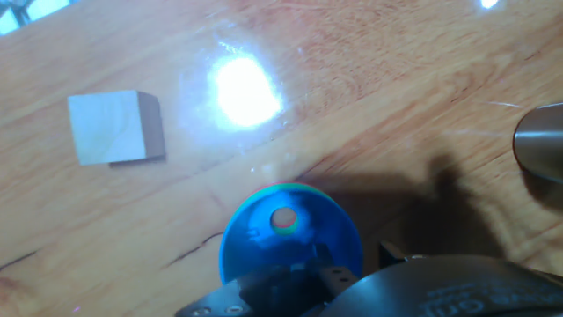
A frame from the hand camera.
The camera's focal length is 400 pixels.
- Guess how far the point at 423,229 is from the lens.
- About 0.343 m.
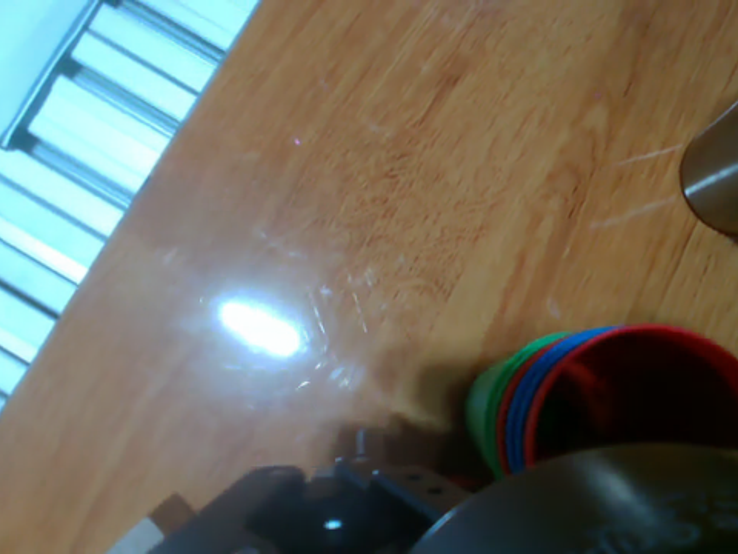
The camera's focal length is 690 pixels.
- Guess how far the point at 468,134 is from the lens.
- About 0.371 m.
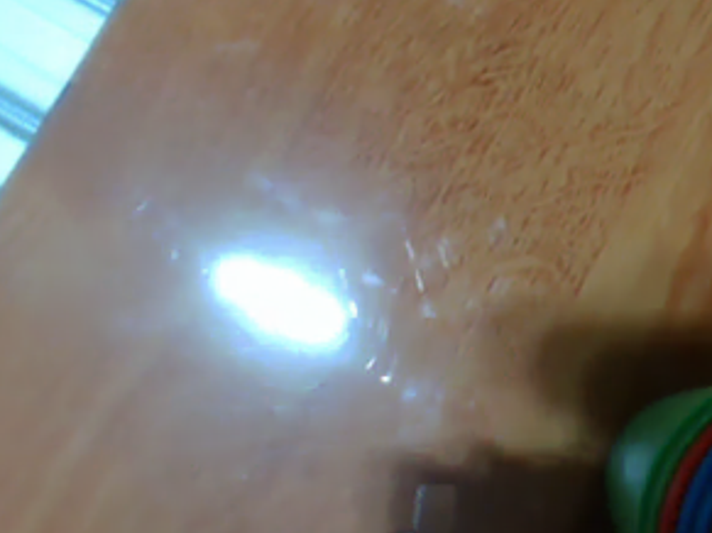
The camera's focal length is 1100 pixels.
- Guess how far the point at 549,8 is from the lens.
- About 0.340 m.
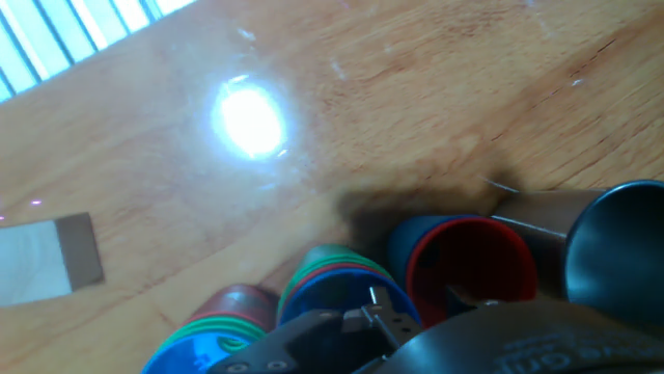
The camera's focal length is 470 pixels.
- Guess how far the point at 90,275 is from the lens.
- About 0.328 m.
